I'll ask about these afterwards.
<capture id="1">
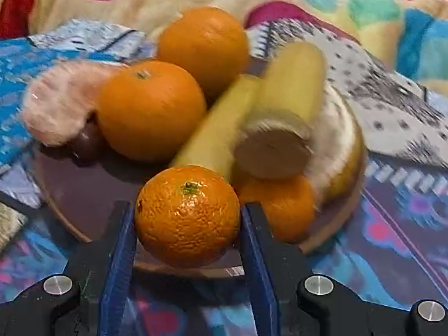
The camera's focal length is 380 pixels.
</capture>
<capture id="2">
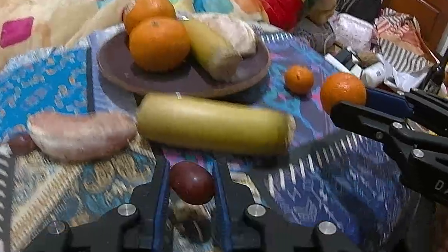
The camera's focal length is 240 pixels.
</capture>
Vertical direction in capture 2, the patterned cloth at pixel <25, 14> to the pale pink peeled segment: down.
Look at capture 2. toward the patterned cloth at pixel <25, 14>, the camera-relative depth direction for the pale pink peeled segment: farther
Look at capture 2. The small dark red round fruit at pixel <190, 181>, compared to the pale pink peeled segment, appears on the right side in the image.
